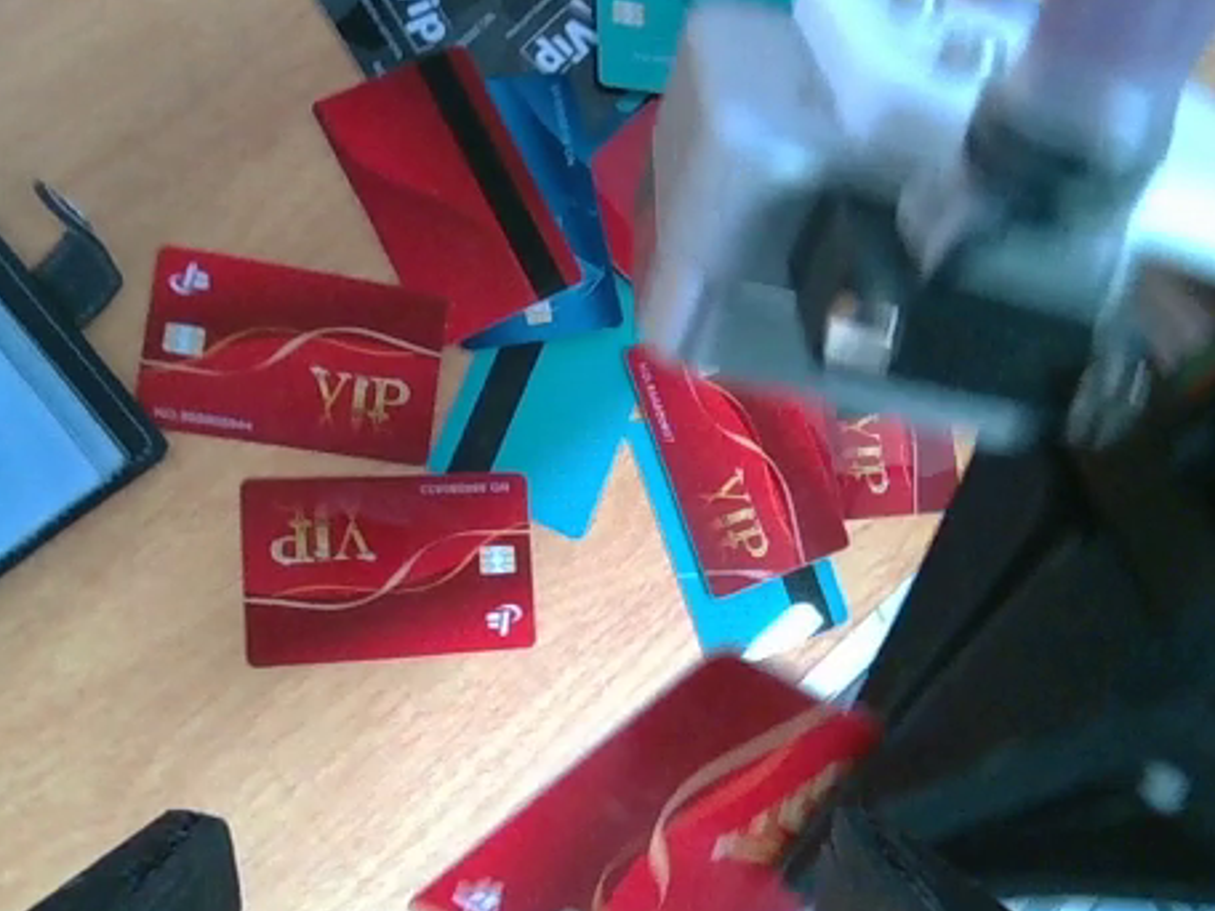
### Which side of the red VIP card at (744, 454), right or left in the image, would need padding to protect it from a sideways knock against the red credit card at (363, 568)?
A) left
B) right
A

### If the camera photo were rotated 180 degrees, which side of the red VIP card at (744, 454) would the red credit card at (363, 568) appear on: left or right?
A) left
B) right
B

